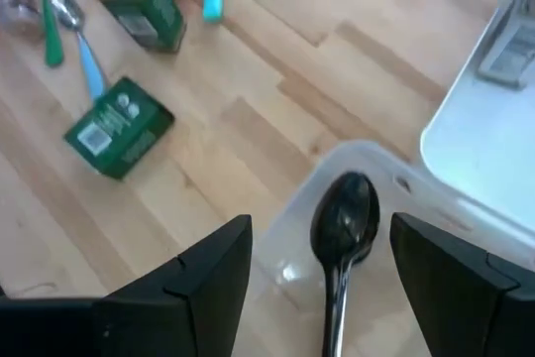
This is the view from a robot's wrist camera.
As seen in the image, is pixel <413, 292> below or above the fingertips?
Below

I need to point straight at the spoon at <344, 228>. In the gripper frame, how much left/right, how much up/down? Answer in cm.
Right: 1.9cm / down: 5.0cm

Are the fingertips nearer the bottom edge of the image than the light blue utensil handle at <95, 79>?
Yep

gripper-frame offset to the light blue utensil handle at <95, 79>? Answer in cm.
Left: 21.8cm / up: 3.4cm / forward: 24.5cm

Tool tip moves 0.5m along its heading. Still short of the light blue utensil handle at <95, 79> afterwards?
Nope

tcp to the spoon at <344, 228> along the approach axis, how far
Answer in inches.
3.6in

